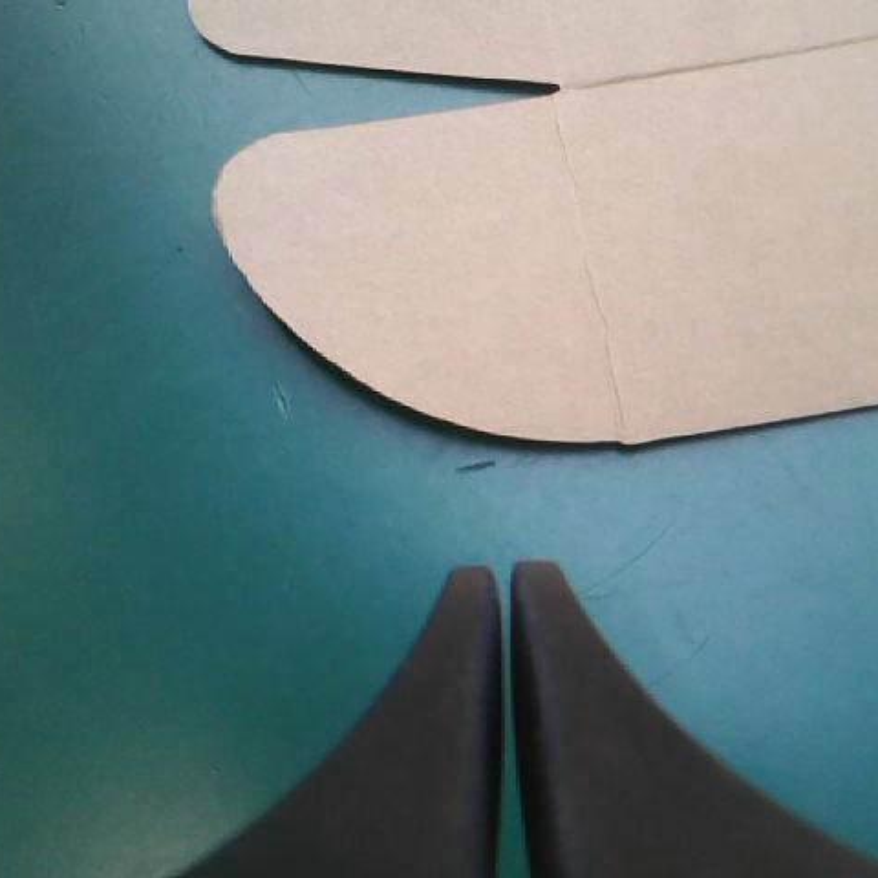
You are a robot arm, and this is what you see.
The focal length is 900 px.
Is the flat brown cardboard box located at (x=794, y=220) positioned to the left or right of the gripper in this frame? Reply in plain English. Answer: To grasp the flat brown cardboard box located at (x=794, y=220), the jaws have to slide right.
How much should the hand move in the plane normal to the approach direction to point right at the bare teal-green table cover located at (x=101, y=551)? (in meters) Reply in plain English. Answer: The in-plane displacement from the gripper axis to the bare teal-green table cover located at (x=101, y=551) amounts to 0.095 meters to the left and 0.041 meters down.
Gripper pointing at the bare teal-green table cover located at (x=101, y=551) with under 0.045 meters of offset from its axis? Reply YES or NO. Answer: NO
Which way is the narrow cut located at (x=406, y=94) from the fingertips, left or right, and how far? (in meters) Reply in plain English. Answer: The horizontal offset in the image from the tool tip to the narrow cut located at (x=406, y=94) is 0.024 meters to the left.
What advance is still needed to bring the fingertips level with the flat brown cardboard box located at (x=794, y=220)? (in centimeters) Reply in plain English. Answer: The flat brown cardboard box located at (x=794, y=220) lies ahead of the gripper tips, along the gripper axis, by 13.5 centimeters.
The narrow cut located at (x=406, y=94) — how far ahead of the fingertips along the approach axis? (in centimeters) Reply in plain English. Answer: The remaining forward travel before the fingers are even with the narrow cut located at (x=406, y=94) is 16.4 centimeters.
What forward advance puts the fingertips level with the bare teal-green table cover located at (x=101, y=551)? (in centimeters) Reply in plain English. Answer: Only counting the approach direction, the bare teal-green table cover located at (x=101, y=551) is forward of the fingertip plane by 9.2 centimeters.
